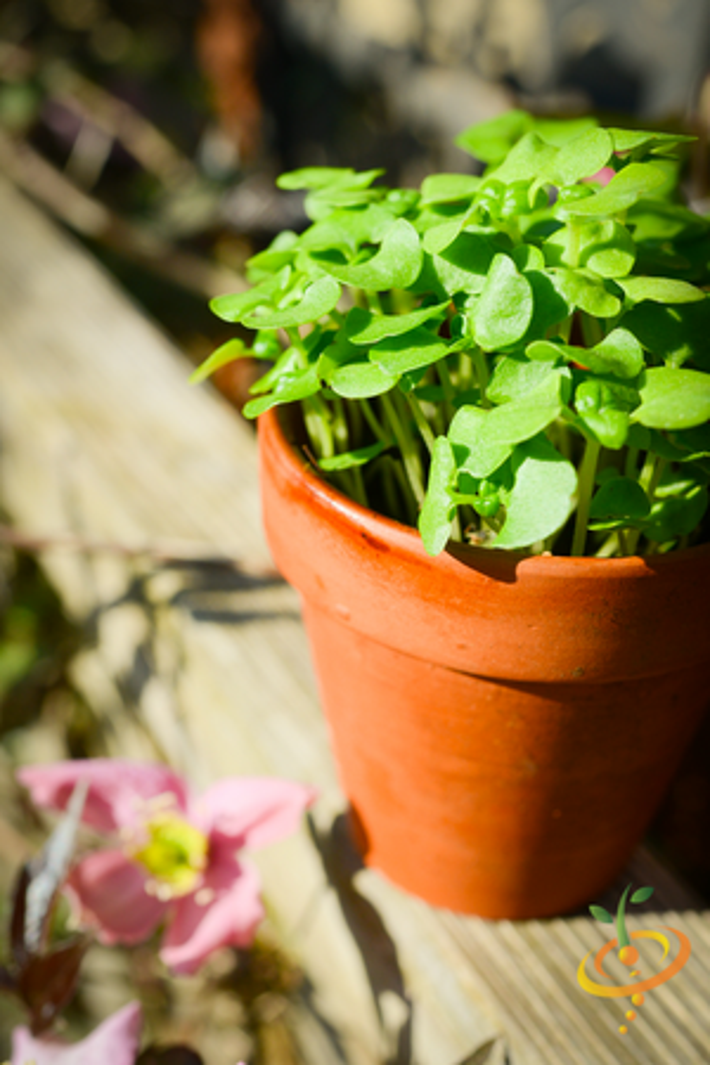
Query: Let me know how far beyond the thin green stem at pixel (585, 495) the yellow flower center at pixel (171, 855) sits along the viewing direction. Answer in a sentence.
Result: From the camera, the yellow flower center at pixel (171, 855) is more distant than the thin green stem at pixel (585, 495) by 5.9 cm.
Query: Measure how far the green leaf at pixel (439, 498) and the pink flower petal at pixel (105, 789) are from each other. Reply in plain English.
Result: Straight-line distance, the green leaf at pixel (439, 498) to the pink flower petal at pixel (105, 789): 10.9 cm.
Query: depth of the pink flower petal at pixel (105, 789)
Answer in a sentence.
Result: The pink flower petal at pixel (105, 789) appears at a camera distance of 22.1 cm.
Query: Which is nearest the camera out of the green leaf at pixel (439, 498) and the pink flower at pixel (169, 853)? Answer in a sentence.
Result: Of the two, the green leaf at pixel (439, 498) and the pink flower at pixel (169, 853), the one nearest the camera is the green leaf.
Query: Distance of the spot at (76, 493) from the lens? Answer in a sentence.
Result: The image puts the spot at (76, 493) at a depth of 28.7 cm.
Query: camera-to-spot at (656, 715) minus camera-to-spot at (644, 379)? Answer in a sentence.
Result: With the spot at (644, 379) set to zero depth, the spot at (656, 715) sits at 2.5 cm.
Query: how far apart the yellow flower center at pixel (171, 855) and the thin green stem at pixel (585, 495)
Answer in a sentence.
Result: Between the yellow flower center at pixel (171, 855) and the thin green stem at pixel (585, 495), the distance is 11.6 cm.
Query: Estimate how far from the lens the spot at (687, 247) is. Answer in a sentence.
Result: In this image, the depth of the spot at (687, 247) is roughly 18.2 cm.
